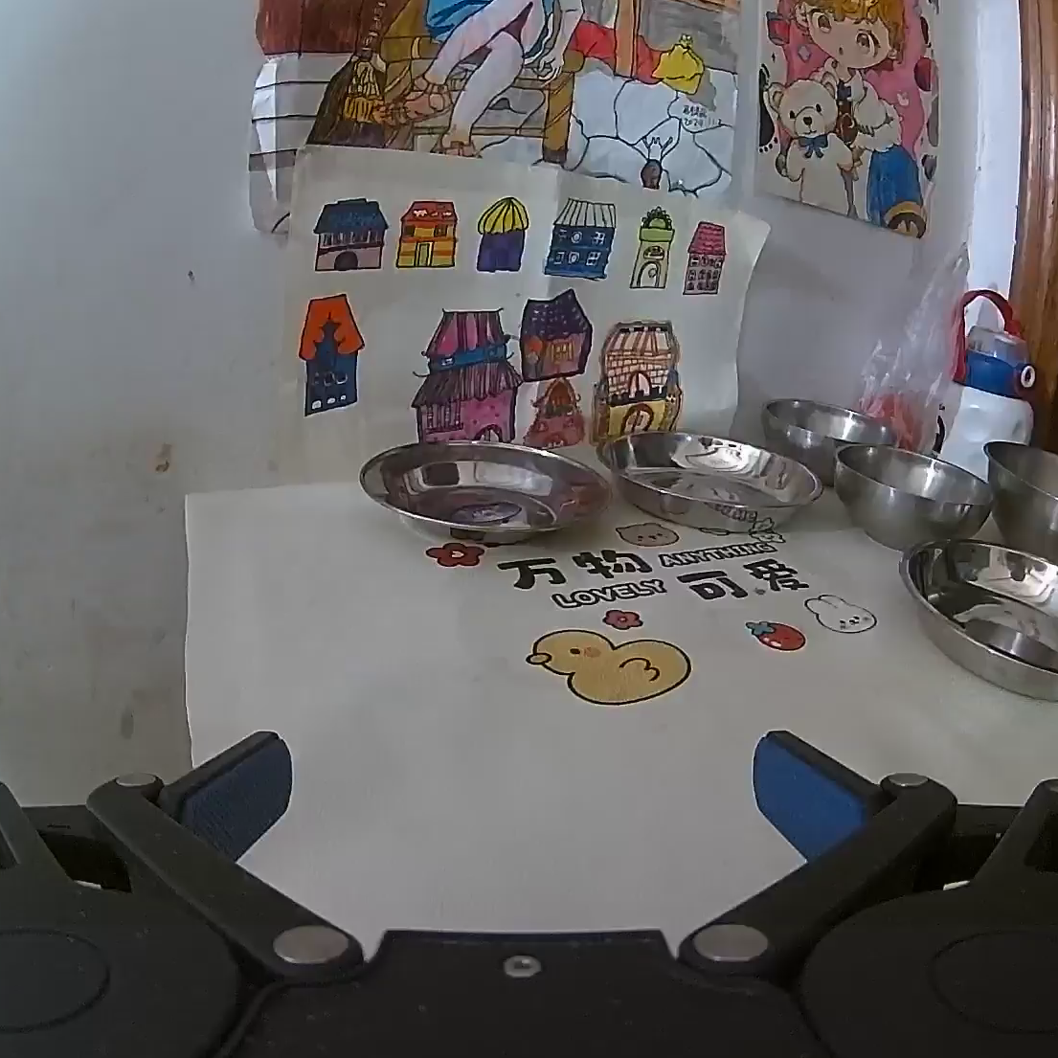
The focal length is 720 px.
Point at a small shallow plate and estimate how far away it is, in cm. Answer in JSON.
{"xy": [483, 488], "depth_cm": 50.0}
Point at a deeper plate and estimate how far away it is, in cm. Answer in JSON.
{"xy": [709, 479], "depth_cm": 53.2}
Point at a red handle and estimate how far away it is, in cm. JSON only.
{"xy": [959, 317], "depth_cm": 56.8}
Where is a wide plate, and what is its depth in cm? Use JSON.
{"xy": [1024, 618], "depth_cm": 37.8}
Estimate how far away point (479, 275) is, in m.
0.480
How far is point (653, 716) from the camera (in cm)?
29.1
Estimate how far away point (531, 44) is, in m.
0.413
